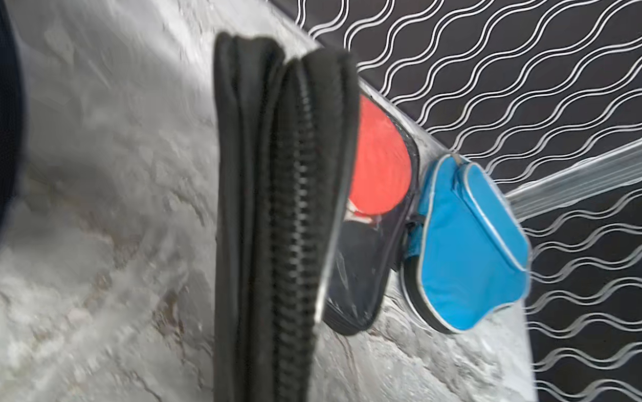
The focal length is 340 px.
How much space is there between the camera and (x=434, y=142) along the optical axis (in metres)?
0.612

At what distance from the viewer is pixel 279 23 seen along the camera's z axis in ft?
1.466

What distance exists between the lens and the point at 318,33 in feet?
1.672

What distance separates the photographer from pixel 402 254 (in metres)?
0.410

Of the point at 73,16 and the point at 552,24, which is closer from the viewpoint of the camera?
the point at 73,16

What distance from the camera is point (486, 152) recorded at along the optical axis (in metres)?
0.631

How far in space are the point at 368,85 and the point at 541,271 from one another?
0.374 metres

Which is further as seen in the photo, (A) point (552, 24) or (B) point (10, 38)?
(A) point (552, 24)

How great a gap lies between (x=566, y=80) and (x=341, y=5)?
1.037 ft

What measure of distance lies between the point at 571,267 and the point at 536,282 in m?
0.048

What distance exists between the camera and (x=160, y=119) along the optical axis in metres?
0.287

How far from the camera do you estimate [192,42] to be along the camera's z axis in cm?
34.4

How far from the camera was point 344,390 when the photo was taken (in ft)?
0.999

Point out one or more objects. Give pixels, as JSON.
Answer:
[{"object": "black-edged pouch", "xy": [279, 235]}]

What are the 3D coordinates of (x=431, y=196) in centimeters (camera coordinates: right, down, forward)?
(13.1, -0.4, 45.5)

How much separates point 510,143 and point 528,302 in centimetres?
23.3

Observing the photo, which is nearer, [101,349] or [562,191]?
[101,349]

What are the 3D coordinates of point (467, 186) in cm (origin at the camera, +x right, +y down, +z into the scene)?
(17.9, -1.5, 47.4)
